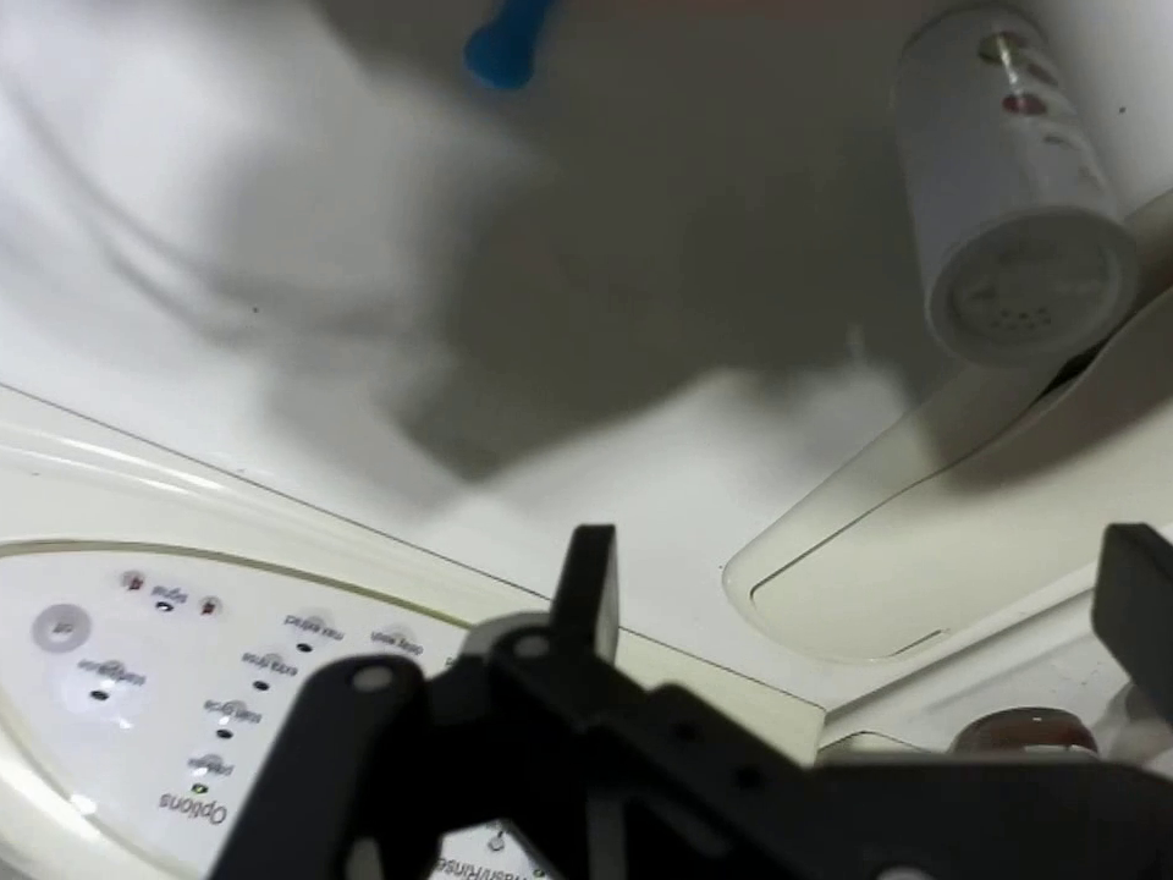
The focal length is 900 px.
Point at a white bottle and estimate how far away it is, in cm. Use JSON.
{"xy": [998, 159], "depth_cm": 18.5}
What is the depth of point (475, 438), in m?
0.356
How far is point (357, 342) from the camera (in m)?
0.321
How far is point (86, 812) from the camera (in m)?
0.334
